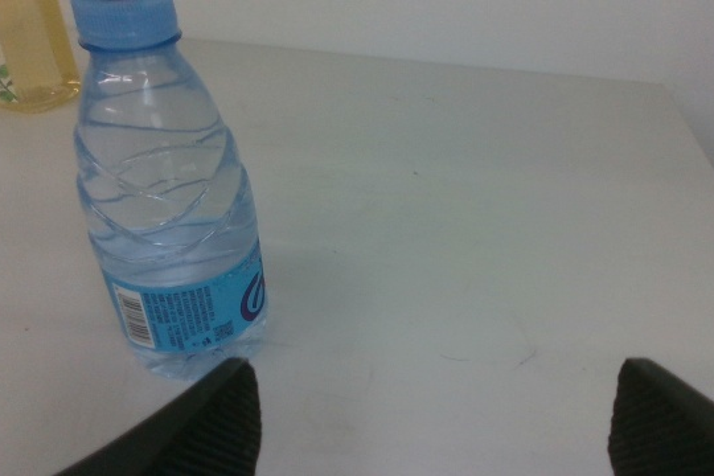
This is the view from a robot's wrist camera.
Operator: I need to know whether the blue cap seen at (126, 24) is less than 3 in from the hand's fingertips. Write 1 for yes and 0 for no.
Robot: 0
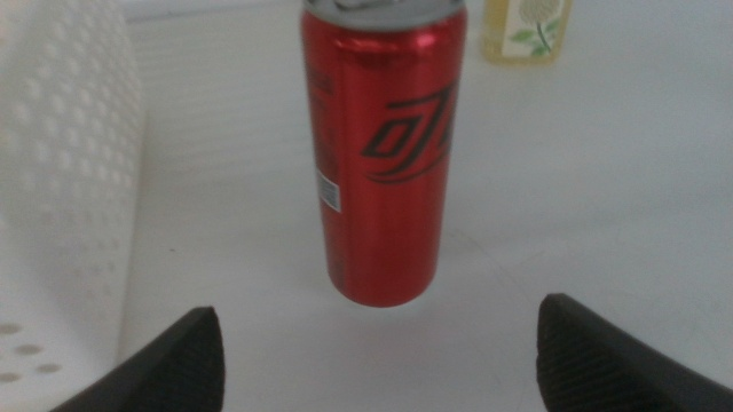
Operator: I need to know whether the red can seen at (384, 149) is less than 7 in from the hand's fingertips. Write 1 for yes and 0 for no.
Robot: 1
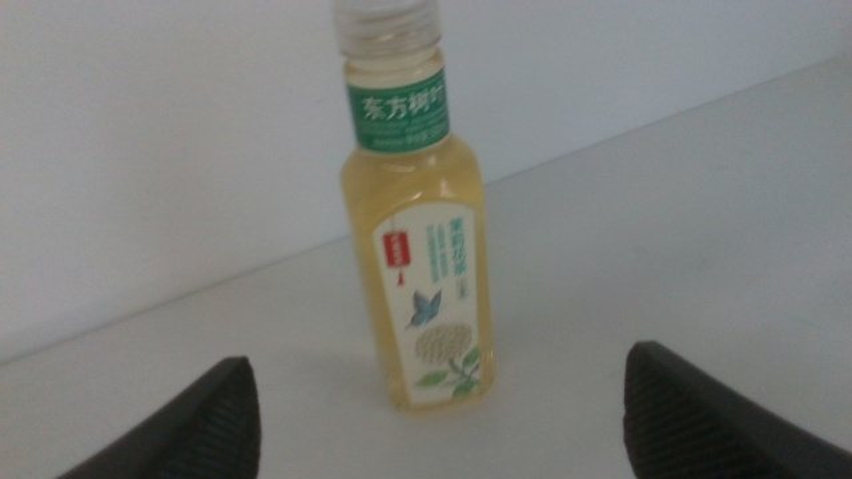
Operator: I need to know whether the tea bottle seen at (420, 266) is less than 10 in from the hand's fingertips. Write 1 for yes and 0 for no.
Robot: 1
